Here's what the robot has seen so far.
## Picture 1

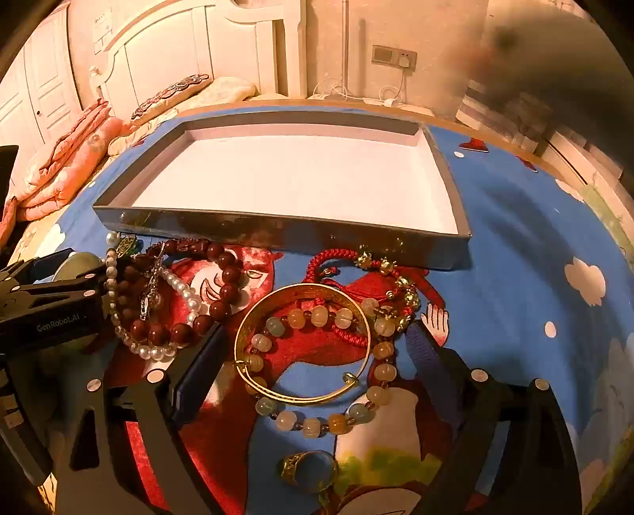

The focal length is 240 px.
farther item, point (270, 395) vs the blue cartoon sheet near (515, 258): The blue cartoon sheet near (515, 258).
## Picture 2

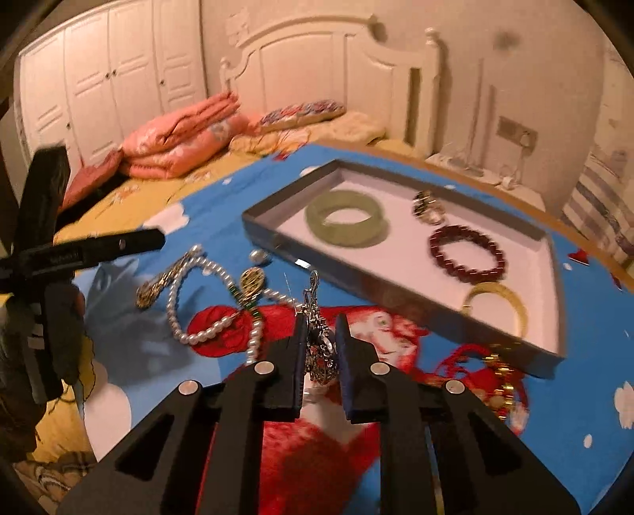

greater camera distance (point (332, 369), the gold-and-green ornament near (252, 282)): The gold-and-green ornament near (252, 282).
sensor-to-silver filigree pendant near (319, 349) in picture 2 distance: 0.114 m.
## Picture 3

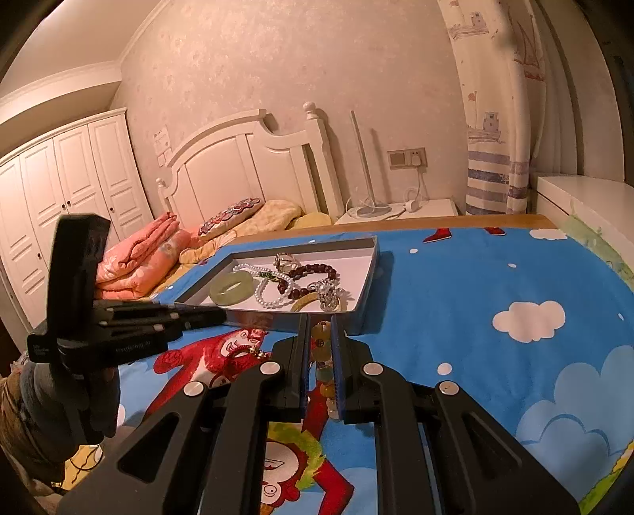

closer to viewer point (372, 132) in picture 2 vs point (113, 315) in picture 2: Point (113, 315) in picture 2.
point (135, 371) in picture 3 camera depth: 0.249 m.
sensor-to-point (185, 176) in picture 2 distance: 0.853 m.
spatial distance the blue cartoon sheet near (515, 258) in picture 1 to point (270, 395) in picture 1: 0.191 m.
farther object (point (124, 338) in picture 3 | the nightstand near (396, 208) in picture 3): The nightstand near (396, 208) in picture 3.
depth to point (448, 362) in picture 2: 0.135 m.
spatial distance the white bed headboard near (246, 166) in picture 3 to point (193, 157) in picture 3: 0.491 m.
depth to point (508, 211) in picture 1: 0.177 m.
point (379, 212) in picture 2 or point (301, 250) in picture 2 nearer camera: Point (301, 250) in picture 2.
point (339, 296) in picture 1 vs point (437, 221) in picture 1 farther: Point (437, 221) in picture 1.
